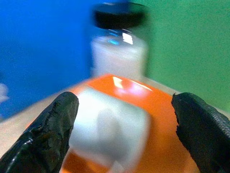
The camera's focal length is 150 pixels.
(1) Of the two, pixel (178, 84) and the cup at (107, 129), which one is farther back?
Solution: I'd go with pixel (178, 84).
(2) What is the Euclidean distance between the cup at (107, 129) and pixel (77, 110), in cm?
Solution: That's roughly 6.4 cm.
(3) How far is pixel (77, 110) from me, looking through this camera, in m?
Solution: Pixel (77, 110) sits about 0.099 m away.
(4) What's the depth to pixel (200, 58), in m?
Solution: Roughly 0.251 m.
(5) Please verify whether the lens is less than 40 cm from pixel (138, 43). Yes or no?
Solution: yes
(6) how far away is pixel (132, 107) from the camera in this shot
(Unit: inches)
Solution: Maybe 7.0 in.
